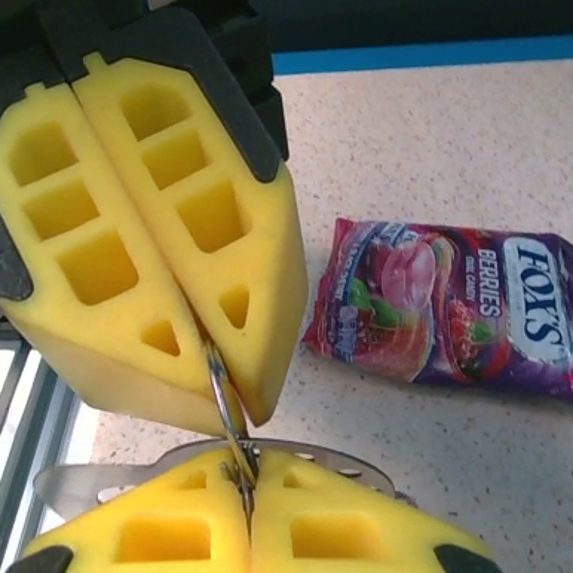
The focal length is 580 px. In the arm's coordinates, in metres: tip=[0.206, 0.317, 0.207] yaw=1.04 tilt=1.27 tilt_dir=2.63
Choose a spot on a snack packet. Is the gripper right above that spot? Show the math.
Snack packet: at (423, 305)
Going straight down, the gripper lands at: (251, 483)
Error right in the image ≈ 0.094 m
Error up in the image ≈ 0.189 m
Image right, in the arm's axes = (cos(yaw), sin(yaw)) = (cos(1.04), sin(1.04)) = (0.506, 0.862)
Image up, in the arm's axes = (-sin(yaw), cos(yaw)) = (-0.862, 0.506)
Move = error right × image right + error up × image up = 0.094 × (0.506, 0.862) + 0.189 × (-0.862, 0.506) = (-0.115, 0.177) m
Target = tip + move = (0.206, 0.317) + (-0.115, 0.177) = (0.091, 0.494) m
Distance to move = √((-0.115)² + 0.177²) = 0.211 m
Lined up (within 0.02 m)? 0.211 ≥ 0.02, so no
